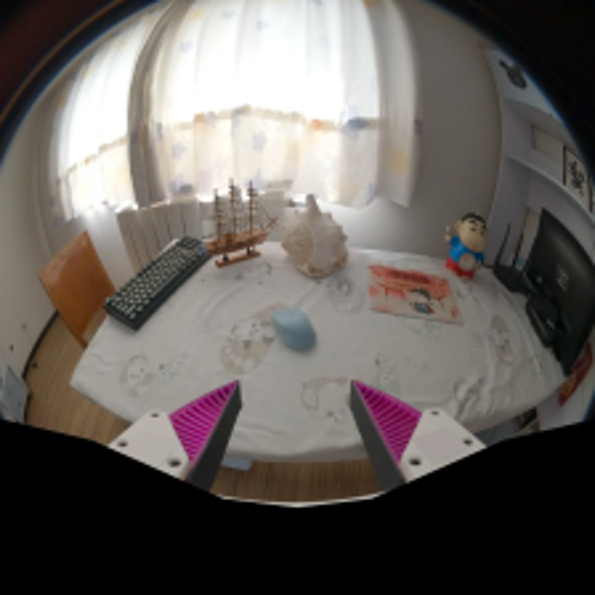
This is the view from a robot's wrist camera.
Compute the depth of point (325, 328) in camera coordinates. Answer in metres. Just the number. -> 0.459
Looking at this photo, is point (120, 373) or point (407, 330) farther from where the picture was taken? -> point (407, 330)
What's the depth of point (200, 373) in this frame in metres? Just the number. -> 0.358
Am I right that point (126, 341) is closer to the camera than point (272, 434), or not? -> No.
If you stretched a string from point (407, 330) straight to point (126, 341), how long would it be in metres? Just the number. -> 0.600
